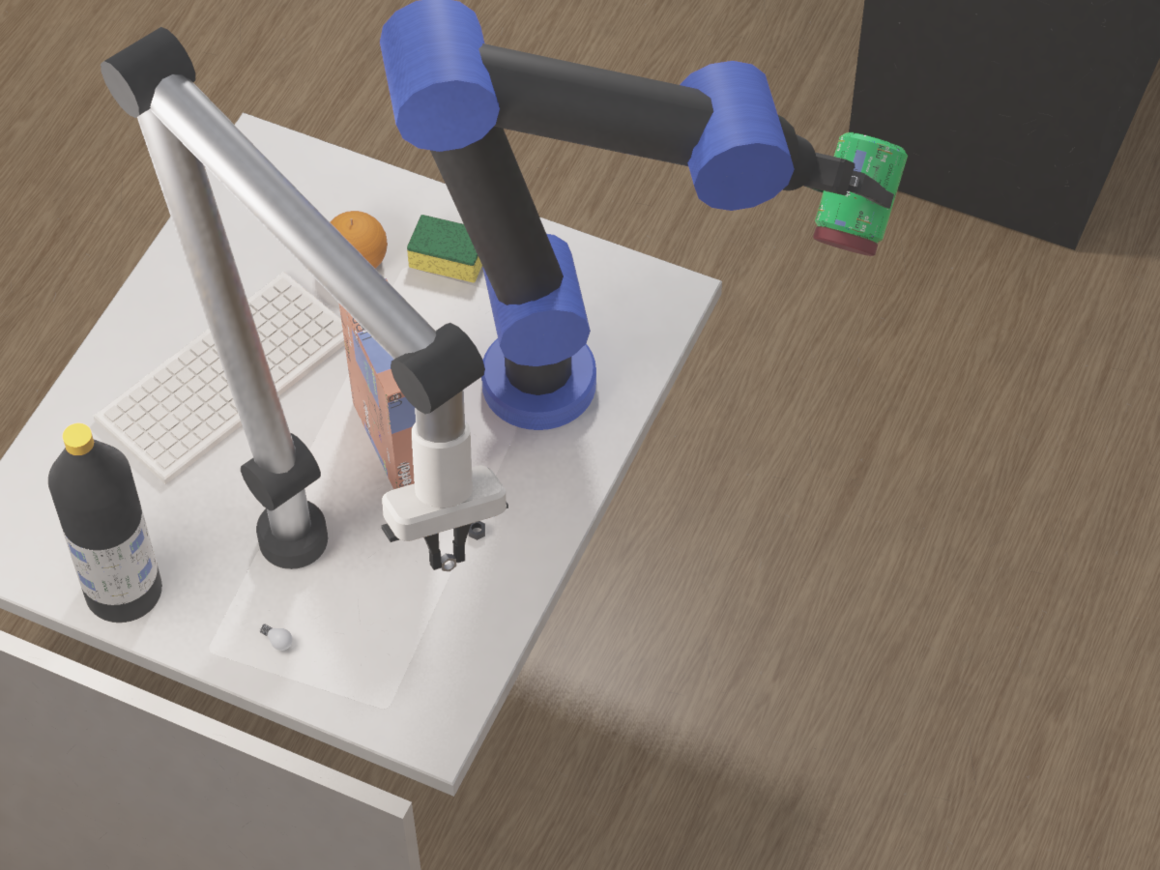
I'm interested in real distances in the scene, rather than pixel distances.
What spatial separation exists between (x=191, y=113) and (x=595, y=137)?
1.415 ft

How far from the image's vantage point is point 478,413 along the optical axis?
3041mm

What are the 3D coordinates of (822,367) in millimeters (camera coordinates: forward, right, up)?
(3862, 364, 101)

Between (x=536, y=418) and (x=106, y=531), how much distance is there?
54.2 centimetres

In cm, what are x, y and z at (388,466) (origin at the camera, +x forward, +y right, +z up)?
(295.9, -22.1, -3.6)

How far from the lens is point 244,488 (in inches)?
117.45

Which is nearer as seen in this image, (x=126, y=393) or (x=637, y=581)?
(x=126, y=393)

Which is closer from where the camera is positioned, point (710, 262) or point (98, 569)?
point (98, 569)

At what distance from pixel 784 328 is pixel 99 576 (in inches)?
55.92

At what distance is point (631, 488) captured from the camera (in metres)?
3.743

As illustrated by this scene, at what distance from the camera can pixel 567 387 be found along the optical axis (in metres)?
3.018

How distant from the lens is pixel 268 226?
2.394 metres

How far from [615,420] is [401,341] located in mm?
690

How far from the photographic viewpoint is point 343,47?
423.4cm

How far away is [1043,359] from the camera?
386.8 centimetres

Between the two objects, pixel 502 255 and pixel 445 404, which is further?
pixel 502 255

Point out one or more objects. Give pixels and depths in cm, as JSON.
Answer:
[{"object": "jar", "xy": [855, 211], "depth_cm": 284.3}, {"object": "bottle", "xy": [104, 527], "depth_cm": 272.1}]

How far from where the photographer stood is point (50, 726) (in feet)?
9.207
